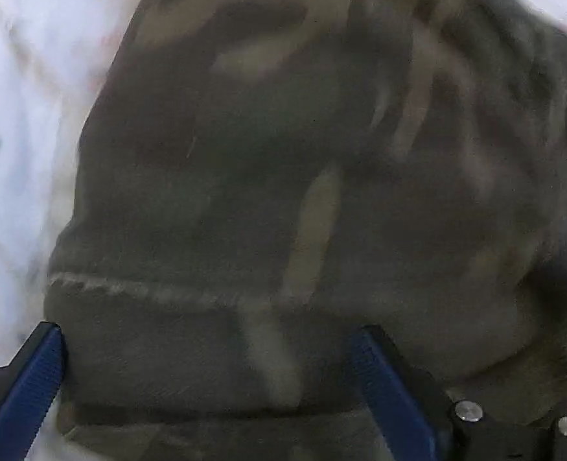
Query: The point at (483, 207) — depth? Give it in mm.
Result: That's 159 millimetres.
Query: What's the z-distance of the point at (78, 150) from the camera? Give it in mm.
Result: 146 millimetres from the camera.
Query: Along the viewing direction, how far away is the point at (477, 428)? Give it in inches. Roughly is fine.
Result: Approximately 3 inches.
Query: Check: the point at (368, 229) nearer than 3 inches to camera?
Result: no
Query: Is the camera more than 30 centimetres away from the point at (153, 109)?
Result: no
